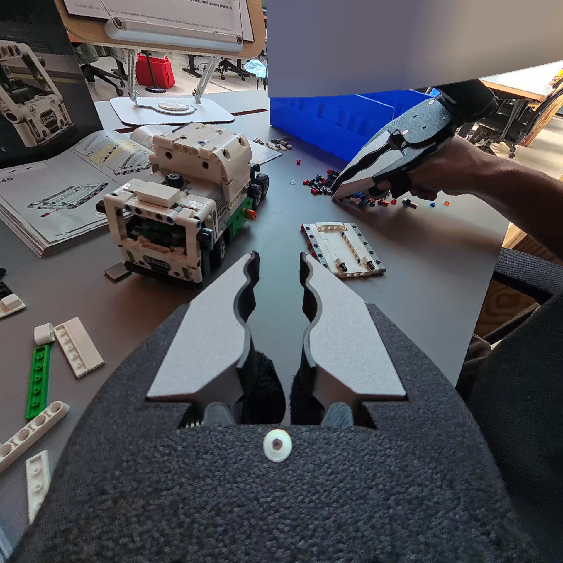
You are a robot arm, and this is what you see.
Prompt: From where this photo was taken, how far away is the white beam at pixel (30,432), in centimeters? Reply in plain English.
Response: Relative to the camera, the white beam at pixel (30,432) sits at a depth of 12.8cm.

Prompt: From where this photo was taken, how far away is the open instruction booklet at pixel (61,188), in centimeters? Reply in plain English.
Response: Relative to the camera, the open instruction booklet at pixel (61,188) sits at a depth of 27.8cm.

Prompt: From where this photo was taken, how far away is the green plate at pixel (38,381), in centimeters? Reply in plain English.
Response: Relative to the camera, the green plate at pixel (38,381) sits at a depth of 15.0cm.

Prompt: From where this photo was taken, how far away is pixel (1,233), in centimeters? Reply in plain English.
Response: Relative to the camera, pixel (1,233) sits at a depth of 22.7cm.

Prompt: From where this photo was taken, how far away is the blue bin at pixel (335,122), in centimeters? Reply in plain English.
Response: Relative to the camera, the blue bin at pixel (335,122) sits at a depth of 43.2cm.

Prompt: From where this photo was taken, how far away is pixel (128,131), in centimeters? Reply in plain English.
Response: Relative to the camera, pixel (128,131) sits at a depth of 42.0cm.

